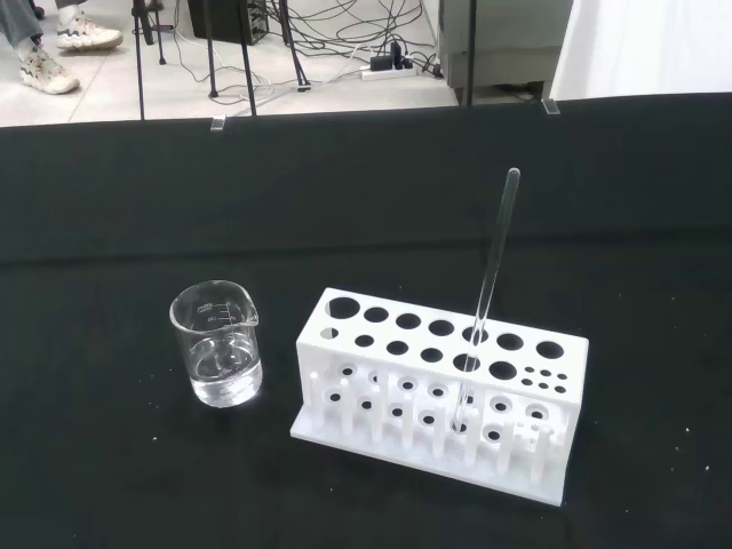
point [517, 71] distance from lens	2380 millimeters
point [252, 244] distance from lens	816 millimeters
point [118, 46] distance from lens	3114 millimeters
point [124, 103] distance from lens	2712 millimeters
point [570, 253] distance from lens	790 millimeters
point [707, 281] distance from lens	748 millimeters
